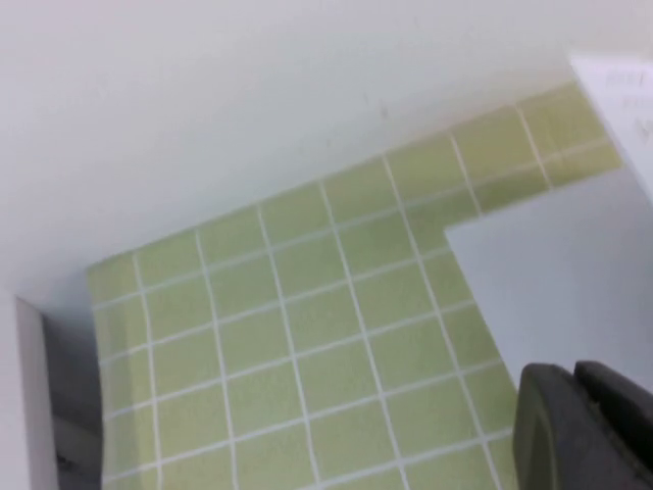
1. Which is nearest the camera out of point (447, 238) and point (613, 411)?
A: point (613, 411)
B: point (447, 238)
A
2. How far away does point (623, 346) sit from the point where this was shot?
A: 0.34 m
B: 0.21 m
A
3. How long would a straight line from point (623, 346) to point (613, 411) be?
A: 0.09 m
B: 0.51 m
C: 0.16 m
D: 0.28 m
D
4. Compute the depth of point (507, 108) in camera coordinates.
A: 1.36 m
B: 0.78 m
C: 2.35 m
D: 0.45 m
D
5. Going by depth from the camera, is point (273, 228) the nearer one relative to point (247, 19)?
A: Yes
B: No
B
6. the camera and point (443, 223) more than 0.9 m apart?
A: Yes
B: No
B
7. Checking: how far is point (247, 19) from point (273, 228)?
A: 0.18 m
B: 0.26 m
A
